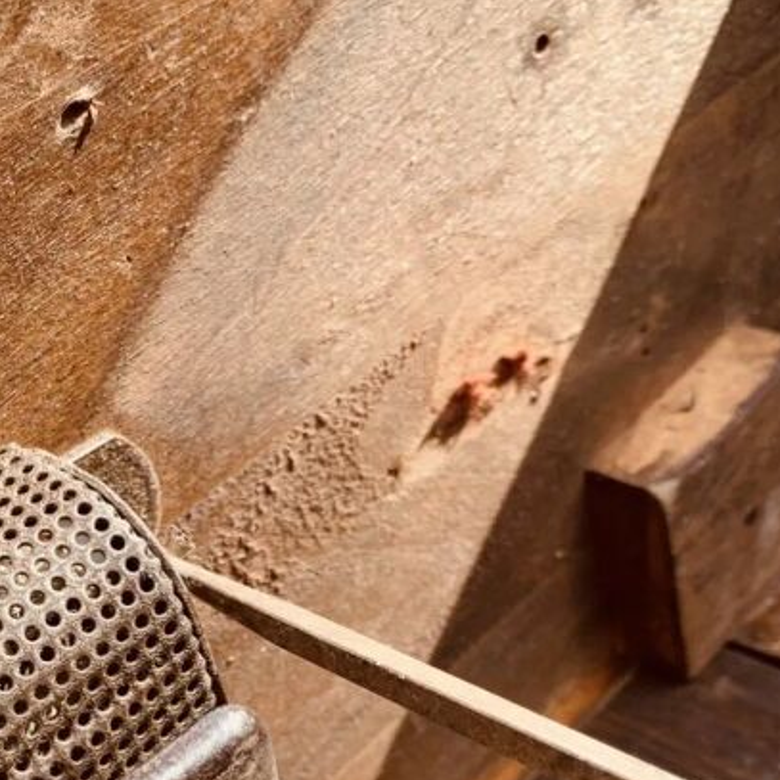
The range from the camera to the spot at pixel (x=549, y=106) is 38 cm.
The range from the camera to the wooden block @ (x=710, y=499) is 45 cm.
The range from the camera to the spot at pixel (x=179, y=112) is 31 cm.
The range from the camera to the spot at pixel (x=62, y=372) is 32 cm.
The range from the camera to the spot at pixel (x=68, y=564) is 27 cm.
